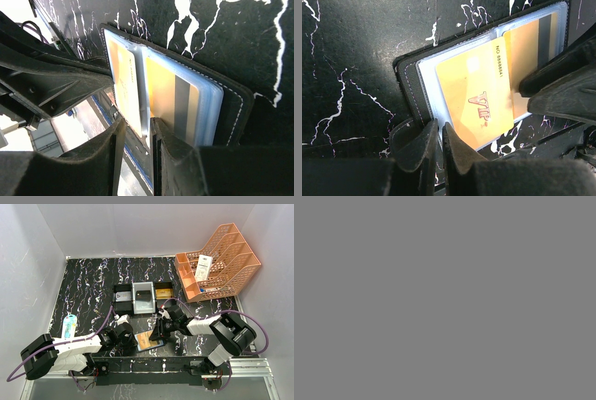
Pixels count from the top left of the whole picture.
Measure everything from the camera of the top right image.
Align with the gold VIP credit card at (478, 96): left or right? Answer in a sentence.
In the photo, the gold VIP credit card at (478, 96) is found to the right of the gripper.
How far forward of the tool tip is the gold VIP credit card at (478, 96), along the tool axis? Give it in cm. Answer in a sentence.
Counting only the direction the gripper points, the gold VIP credit card at (478, 96) is ahead of the jaw tips by 2.2 cm.
